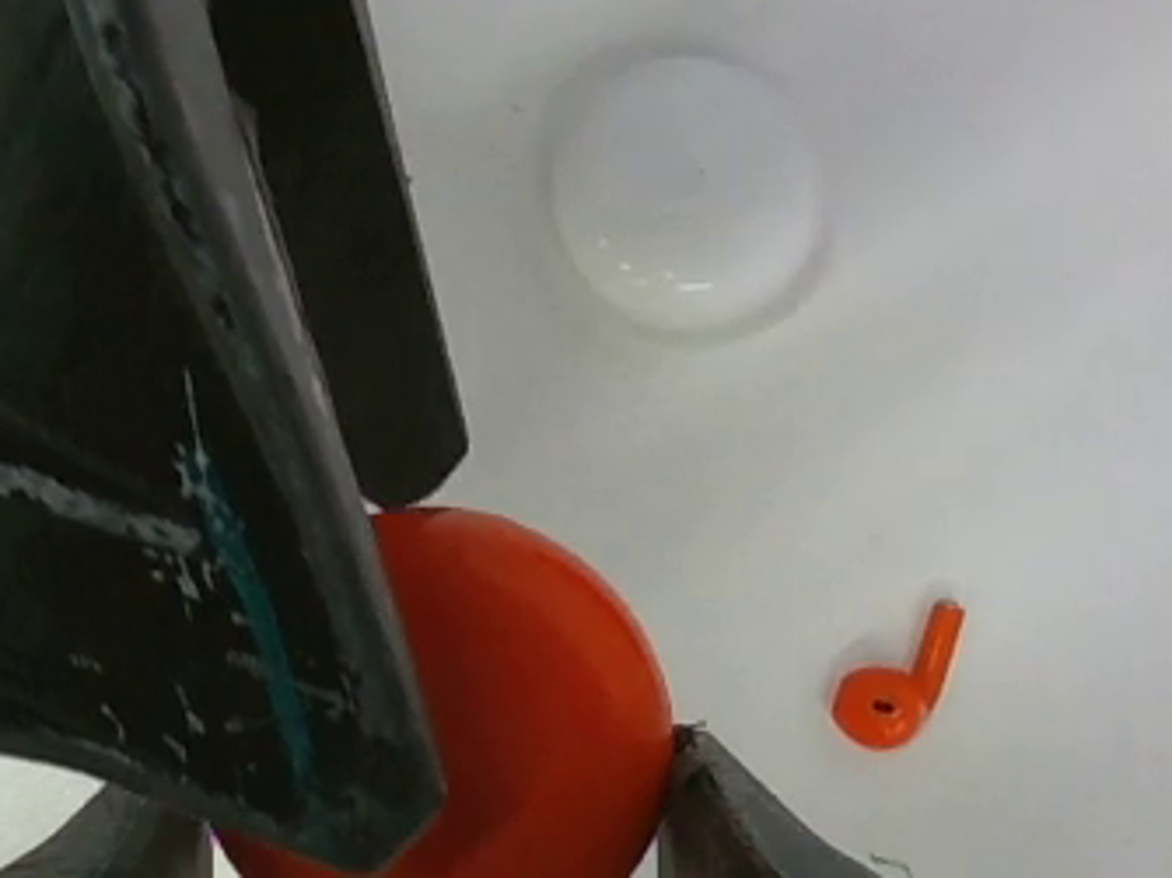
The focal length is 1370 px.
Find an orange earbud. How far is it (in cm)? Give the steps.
Position in the image: (886, 704)
Edge pixels: (848, 736), (959, 625)
Size in pixels = sqrt((959 - 848)^2 + (736 - 625)^2) = 157 px
Actual size ≈ 3.0 cm
Distance = focal length * actual size / size in pixels = 1370 * 3.0 / 157 = 26.2 cm
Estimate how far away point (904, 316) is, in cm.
26.2
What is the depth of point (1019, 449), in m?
0.26
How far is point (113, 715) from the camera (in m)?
0.10
